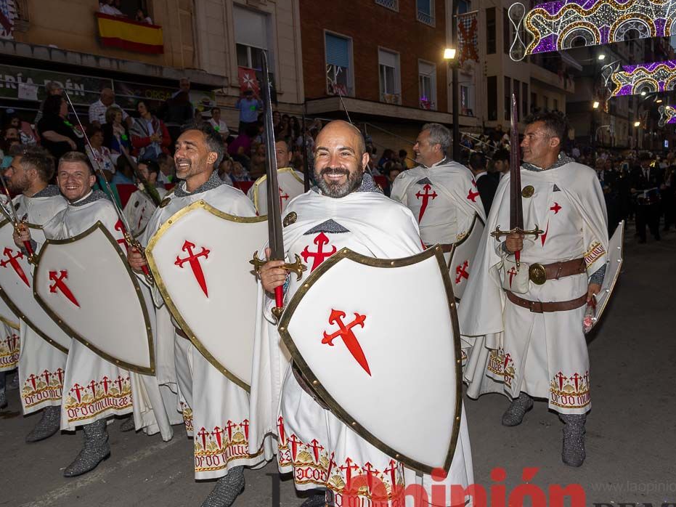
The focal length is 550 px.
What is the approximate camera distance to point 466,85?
77.8 feet

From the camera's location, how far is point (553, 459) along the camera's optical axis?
332 centimetres

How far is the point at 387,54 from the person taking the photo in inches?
718

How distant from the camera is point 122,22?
1059 cm

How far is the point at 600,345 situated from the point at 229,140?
837 centimetres

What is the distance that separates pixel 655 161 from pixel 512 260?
14.7m

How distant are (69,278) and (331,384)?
6.67ft

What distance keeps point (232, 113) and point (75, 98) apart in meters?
3.76

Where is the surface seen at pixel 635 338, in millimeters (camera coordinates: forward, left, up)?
(5625, -3085, -884)

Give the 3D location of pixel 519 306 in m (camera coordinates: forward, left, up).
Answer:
(3.55, -1.19, -0.35)

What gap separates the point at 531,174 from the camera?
3513 mm

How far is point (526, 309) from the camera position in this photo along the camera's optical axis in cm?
351

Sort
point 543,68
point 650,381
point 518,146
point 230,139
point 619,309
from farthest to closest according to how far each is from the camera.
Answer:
1. point 543,68
2. point 230,139
3. point 619,309
4. point 650,381
5. point 518,146

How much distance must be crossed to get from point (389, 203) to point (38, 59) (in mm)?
8947

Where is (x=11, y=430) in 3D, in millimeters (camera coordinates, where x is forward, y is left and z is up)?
(4074, 2420, -1312)

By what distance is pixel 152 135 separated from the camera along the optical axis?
8816mm

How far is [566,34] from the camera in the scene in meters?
11.5

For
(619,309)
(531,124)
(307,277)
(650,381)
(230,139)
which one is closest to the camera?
(307,277)

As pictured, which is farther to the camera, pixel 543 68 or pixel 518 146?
pixel 543 68

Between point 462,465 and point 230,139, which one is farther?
point 230,139

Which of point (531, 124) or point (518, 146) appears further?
point (531, 124)

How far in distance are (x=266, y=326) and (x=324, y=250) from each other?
549 mm

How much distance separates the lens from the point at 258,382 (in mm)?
2623
